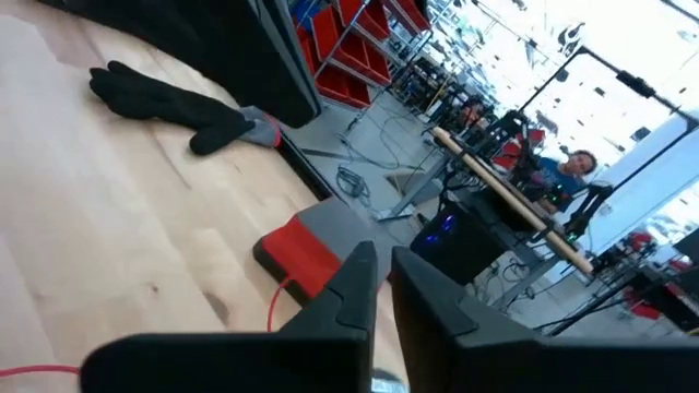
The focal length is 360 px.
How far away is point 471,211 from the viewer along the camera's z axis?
2.366 m

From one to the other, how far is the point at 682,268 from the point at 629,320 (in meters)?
1.513

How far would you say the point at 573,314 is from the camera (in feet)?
7.953

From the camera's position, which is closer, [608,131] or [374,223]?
[374,223]

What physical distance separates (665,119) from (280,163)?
3.338 meters

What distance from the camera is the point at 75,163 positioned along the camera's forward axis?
25.9 centimetres

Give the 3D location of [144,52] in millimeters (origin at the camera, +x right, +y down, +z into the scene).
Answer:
(-272, -191, 459)

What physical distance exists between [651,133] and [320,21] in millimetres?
2743

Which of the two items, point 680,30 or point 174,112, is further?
point 680,30

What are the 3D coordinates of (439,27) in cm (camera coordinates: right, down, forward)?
(111.2, -215.6, 444.3)

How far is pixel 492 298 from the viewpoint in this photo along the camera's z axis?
2595 millimetres

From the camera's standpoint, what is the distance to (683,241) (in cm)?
201.4

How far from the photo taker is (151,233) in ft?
0.841

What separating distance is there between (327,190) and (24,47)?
0.328 m

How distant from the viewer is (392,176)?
3.647 metres

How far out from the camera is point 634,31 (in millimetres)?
3103

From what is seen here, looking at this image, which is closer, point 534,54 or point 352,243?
point 352,243
